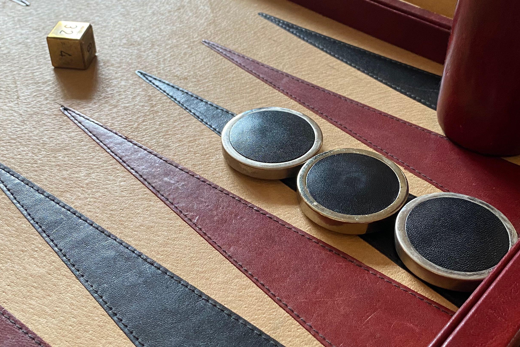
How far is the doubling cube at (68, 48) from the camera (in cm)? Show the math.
Edges: (47, 44), (95, 44)
Real span ≈ 2.0 cm
Apparent span = 95 - 47 = 48 px
Focal length ≈ 710 px
Depth = focal length * real span / apparent span = 710 * 2.0 / 48 = 29.6 cm
